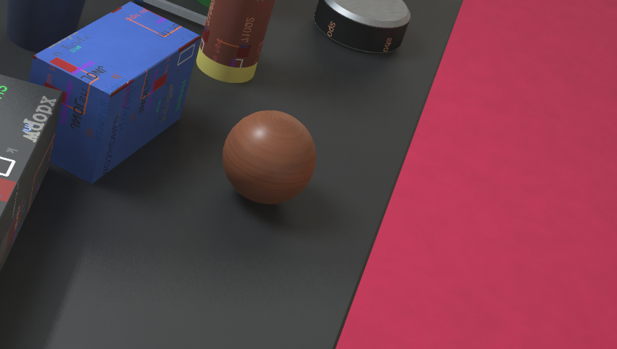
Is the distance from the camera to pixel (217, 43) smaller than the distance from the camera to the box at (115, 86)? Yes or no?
no
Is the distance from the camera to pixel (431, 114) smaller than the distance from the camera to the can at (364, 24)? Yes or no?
no
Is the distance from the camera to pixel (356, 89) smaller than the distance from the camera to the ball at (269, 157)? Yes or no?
no
